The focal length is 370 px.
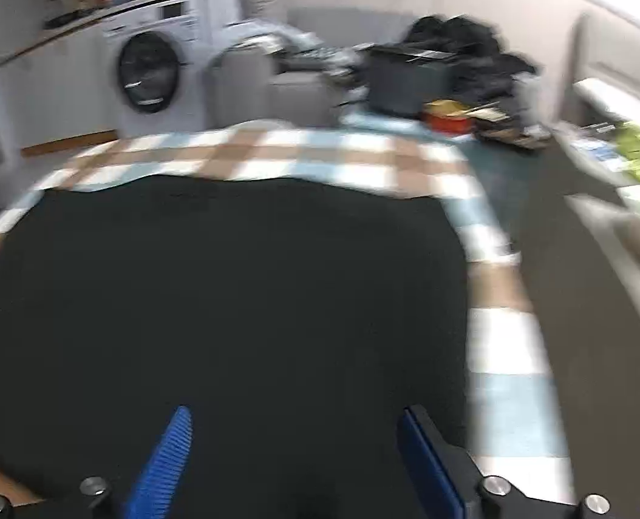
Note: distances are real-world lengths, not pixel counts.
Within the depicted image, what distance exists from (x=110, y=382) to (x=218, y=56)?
1.89 metres

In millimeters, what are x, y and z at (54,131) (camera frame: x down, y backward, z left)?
(-1147, -2337, 2085)

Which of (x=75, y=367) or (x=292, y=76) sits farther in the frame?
(x=292, y=76)

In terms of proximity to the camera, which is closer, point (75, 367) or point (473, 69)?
point (75, 367)

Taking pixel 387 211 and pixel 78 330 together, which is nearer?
pixel 78 330

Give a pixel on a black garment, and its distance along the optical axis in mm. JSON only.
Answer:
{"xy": [215, 325], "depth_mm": 236}

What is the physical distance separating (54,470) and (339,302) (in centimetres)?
21.8

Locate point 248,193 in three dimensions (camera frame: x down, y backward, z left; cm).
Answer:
(-7.4, -39.7, 7.6)

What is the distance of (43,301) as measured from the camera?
25.3 centimetres

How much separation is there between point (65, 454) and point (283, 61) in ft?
6.66

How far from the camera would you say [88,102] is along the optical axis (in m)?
2.19

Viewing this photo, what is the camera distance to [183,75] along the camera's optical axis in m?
1.95

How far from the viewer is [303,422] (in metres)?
0.19

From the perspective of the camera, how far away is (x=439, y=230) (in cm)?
34.8

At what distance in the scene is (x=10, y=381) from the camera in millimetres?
189

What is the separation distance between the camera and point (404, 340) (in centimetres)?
23.4

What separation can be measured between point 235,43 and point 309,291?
1811mm

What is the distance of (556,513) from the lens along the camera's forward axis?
58 millimetres
